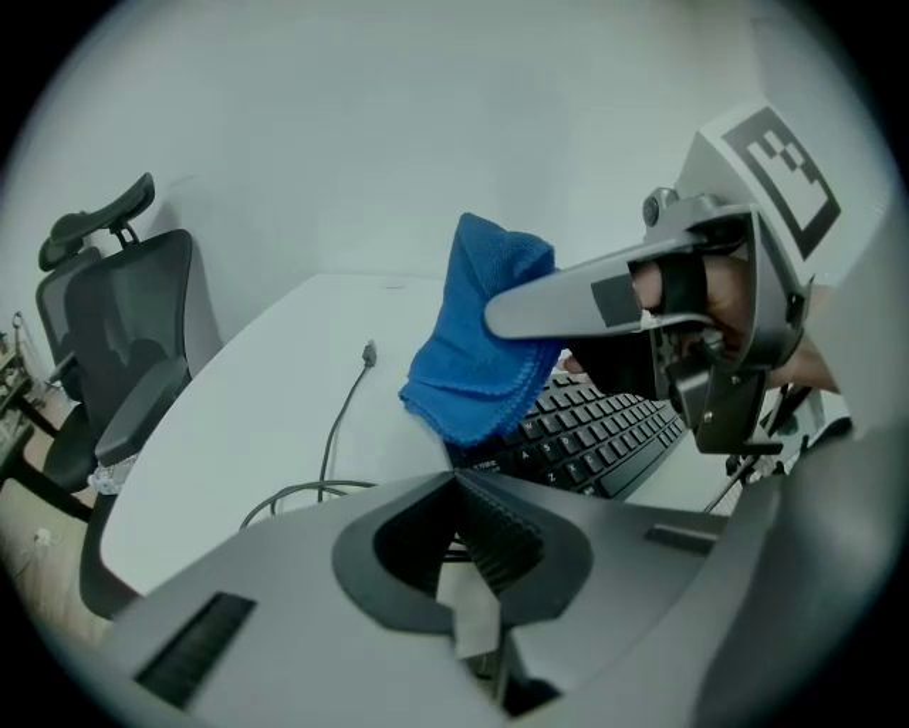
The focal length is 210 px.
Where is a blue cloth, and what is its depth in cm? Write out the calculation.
Position in the image: (475, 383)
Edge pixels: (438, 320), (556, 361)
Size in the image = √((556 − 438)² + (361 − 320)²) = 125 px
Actual size ≈ 7.7 cm
Distance from the camera = focal length × actual size ÷ size in the image = 210 × 7.7 ÷ 125 = 12.9 cm
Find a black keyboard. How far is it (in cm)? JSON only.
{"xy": [585, 441], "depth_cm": 14.2}
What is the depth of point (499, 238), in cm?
9.5
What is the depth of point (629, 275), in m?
0.065
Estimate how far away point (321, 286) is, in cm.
39.4
